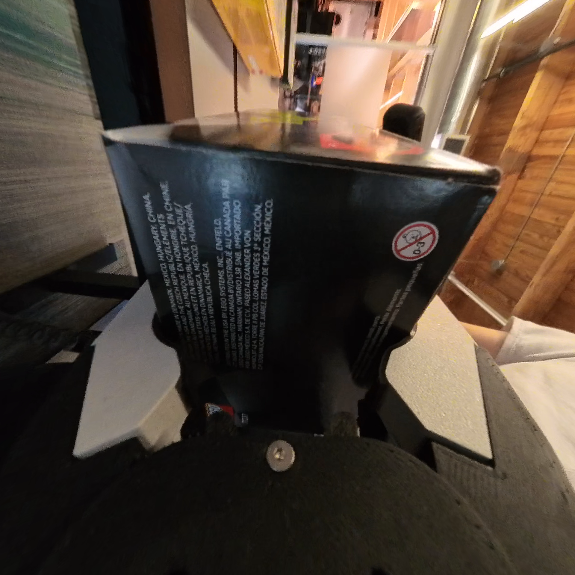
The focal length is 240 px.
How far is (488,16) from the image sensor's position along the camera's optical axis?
8.421 ft

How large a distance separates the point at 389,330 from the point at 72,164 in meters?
1.180

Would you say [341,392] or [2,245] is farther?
[2,245]

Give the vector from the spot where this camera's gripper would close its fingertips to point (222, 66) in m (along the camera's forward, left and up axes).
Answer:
(0.155, 0.082, 0.267)

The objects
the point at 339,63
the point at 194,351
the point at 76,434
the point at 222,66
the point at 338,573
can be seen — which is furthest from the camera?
the point at 339,63

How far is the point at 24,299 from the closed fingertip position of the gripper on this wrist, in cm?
98.0

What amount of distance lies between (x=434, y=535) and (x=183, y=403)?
0.206 ft

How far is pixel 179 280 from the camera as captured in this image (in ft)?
0.238

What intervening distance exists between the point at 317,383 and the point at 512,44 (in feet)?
17.659

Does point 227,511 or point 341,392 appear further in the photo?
point 341,392

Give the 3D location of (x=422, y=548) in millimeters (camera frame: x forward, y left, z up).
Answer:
(39, -22, -42)

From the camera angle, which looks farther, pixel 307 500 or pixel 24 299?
pixel 24 299

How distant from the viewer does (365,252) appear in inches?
2.48

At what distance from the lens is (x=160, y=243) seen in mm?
65

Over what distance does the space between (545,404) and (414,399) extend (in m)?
0.367

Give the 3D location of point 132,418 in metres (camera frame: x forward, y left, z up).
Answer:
(0.061, 0.039, -0.033)

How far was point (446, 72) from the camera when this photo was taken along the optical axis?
10.938ft

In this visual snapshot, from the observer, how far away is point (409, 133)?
0.900 ft

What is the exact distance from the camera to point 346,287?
0.070 metres

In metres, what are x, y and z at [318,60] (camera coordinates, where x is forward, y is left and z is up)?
(3.817, -0.490, 3.585)

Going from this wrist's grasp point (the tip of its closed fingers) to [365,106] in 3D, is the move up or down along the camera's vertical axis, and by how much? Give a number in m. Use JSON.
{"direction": "up", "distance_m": 2.773}

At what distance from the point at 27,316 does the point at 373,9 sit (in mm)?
6128

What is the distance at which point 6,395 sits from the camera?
307 millimetres

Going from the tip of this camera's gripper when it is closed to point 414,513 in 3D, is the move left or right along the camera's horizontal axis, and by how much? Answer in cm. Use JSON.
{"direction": "right", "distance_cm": 2.3}

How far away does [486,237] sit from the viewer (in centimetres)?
338.8

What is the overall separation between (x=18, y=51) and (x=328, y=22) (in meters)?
5.195

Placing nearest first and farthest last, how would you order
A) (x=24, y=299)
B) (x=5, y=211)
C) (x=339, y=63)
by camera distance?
1. (x=5, y=211)
2. (x=24, y=299)
3. (x=339, y=63)
